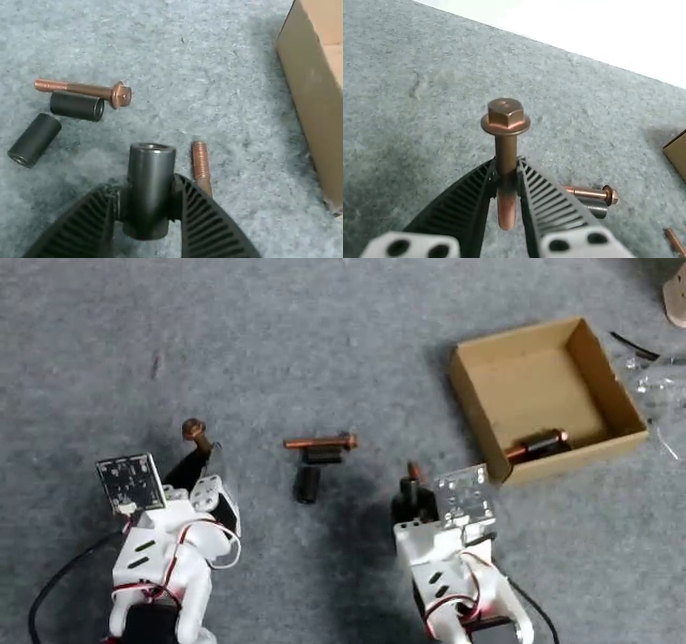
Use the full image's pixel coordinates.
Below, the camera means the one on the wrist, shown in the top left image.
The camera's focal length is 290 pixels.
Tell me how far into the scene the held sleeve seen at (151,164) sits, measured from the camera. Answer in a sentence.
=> From where the picture was taken, the held sleeve seen at (151,164) is about 4.7 inches away.
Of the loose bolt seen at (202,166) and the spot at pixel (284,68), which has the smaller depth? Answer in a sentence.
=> Between the loose bolt seen at (202,166) and the spot at pixel (284,68), the lens is nearest to the loose bolt seen at (202,166).
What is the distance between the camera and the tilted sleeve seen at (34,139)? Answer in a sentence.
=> The range from the camera to the tilted sleeve seen at (34,139) is 7.4 inches.
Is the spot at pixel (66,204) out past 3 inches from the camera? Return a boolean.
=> true
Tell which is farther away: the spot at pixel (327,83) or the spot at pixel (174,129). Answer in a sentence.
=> Comparing the spot at pixel (327,83) with the spot at pixel (174,129), the object at greater depth is the spot at pixel (174,129).
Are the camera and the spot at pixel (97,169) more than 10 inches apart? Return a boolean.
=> false
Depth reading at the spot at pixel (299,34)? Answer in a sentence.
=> From the lens, the spot at pixel (299,34) is about 8.3 inches away.
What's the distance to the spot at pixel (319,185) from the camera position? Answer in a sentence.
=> The spot at pixel (319,185) lies at roughly 7.4 inches from the camera.
